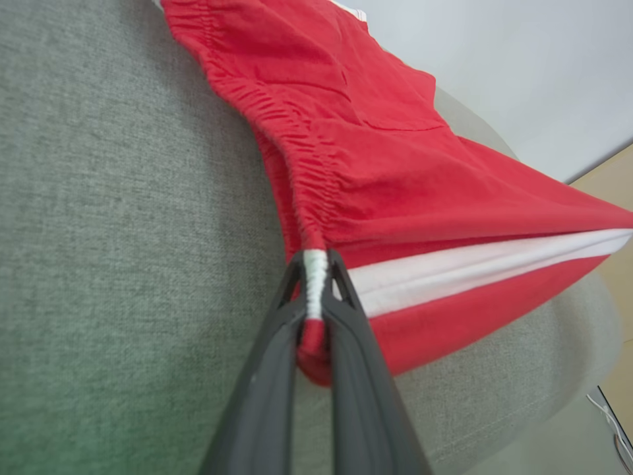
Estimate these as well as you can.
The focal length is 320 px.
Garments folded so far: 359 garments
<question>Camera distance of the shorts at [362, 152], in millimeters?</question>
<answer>The photo places the shorts at [362, 152] at a depth of 135 millimetres.</answer>
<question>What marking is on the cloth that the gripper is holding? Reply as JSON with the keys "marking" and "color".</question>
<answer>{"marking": "stripe", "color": "white"}</answer>
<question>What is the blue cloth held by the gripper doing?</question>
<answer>The cloth is red, not blue.</answer>
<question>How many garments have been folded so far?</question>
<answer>So far, 359 garments have been folded.</answer>
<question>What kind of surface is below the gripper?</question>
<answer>It is a grey-green, fabric-covered surface that looks padded, like a sofa or cushion.</answer>
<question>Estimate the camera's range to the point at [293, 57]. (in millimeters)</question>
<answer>The distance from the camera to the point at [293, 57] is 143 millimetres.</answer>
